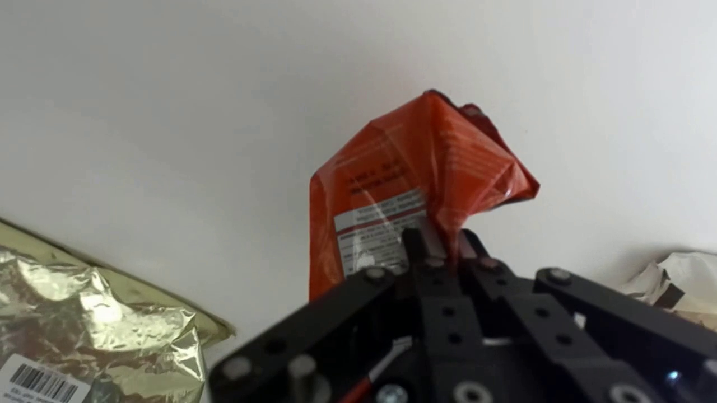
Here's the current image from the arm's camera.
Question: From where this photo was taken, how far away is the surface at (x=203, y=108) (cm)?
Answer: 24.3 cm.

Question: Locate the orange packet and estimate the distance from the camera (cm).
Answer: (x=381, y=162), 16.8 cm

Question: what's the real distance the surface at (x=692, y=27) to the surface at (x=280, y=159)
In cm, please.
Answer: 23.3 cm.

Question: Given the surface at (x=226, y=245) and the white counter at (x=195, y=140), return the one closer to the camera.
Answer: The white counter at (x=195, y=140).

